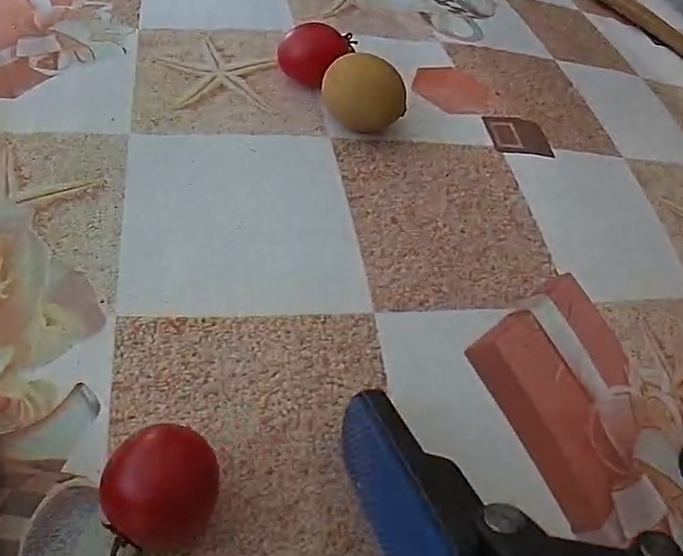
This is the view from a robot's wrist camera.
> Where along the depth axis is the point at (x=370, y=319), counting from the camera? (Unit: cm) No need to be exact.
I'd say 15 cm.
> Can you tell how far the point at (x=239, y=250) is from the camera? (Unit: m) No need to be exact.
Depth: 0.15 m.
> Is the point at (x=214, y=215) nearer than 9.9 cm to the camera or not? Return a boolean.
False
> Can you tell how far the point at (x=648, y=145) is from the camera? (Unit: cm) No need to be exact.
23 cm or so.
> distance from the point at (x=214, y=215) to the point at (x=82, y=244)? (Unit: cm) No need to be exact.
I get 4 cm.
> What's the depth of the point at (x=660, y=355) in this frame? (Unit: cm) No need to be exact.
Roughly 16 cm from the viewpoint.
